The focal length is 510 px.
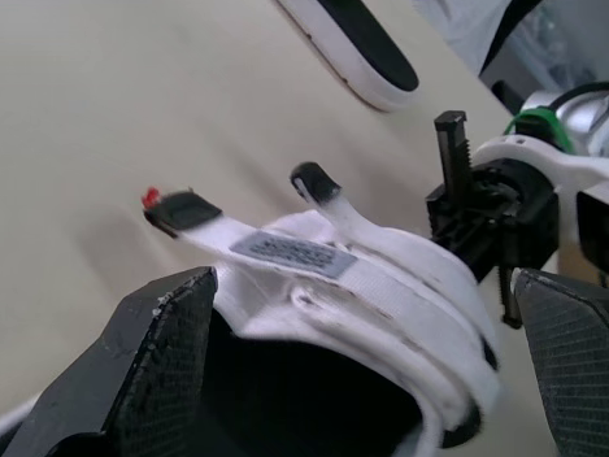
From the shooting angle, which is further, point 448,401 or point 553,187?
point 553,187

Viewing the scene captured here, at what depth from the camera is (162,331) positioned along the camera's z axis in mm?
73

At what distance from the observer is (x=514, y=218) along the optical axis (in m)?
0.220

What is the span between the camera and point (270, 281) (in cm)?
15.1

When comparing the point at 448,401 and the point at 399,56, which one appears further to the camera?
the point at 399,56

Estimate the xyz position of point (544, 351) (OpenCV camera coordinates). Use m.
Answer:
(0.044, 0.022, 0.091)

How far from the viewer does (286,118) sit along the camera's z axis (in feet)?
0.911

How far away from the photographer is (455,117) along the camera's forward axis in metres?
0.215

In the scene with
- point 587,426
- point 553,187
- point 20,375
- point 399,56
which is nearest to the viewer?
point 587,426

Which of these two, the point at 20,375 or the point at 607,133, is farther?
the point at 607,133

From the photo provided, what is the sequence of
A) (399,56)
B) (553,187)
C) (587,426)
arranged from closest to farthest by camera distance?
(587,426) < (553,187) < (399,56)

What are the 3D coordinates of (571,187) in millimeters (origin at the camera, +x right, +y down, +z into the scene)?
(120, -18, 225)

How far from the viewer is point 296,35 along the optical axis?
35.1 cm

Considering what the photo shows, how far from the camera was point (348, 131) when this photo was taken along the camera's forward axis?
0.323 meters

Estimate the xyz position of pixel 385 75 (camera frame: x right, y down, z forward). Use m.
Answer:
(0.058, -0.110, 0.372)

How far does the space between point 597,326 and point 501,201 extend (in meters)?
0.165

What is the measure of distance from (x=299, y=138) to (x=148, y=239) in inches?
4.89

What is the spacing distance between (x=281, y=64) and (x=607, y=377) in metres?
0.276

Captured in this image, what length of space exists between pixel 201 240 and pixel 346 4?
30.2 cm

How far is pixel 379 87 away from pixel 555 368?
1.025 ft

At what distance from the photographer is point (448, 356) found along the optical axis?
0.133 metres

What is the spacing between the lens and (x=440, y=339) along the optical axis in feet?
0.444

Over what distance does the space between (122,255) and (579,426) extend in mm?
137
